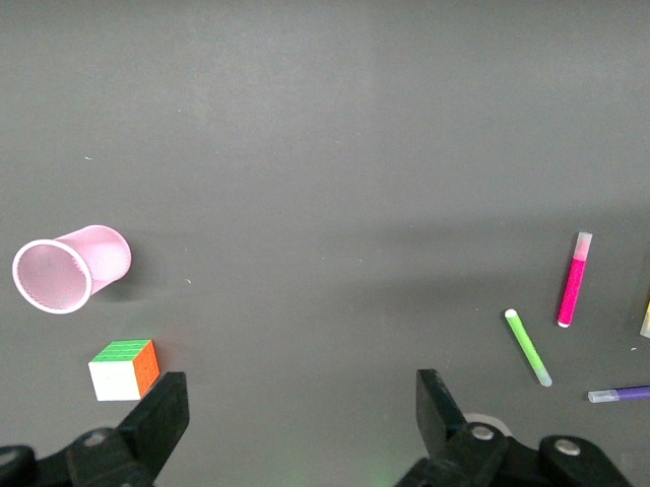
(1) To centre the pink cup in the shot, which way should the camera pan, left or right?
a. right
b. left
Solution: b. left
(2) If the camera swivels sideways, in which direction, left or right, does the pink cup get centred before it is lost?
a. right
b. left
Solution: b. left
